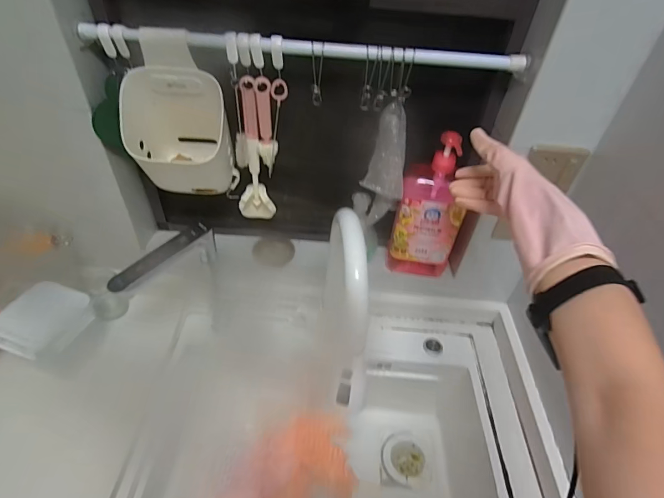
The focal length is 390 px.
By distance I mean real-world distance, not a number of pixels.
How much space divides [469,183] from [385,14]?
0.263 m

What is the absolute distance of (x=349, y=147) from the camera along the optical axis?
2.514 feet

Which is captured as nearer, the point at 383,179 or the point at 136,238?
the point at 383,179

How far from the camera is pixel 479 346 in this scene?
0.798 m

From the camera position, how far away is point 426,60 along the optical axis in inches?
21.18

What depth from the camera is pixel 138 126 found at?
0.625m

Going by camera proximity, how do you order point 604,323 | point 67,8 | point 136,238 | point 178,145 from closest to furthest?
point 604,323
point 67,8
point 178,145
point 136,238

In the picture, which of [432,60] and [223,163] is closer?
[432,60]

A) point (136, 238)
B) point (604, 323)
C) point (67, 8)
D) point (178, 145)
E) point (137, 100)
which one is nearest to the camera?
point (604, 323)

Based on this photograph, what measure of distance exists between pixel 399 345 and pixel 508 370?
21.4 centimetres

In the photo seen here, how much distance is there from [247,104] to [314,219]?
298 millimetres

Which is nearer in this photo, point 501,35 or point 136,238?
point 501,35

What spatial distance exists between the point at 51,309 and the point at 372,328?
58.2 cm

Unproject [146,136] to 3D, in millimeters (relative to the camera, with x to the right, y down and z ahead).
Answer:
(-308, -188, 644)

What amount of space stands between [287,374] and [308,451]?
357 millimetres

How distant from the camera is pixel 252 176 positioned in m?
0.685

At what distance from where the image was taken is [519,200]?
16.29 inches

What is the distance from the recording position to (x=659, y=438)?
0.233 metres

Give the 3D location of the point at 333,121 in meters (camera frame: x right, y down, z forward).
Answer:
(0.002, -0.242, 0.733)

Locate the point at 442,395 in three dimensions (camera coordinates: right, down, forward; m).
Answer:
(0.218, 0.290, 0.765)

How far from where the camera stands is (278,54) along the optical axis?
54.4 cm

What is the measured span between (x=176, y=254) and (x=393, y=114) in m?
0.391

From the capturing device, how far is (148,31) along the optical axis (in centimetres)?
52.3
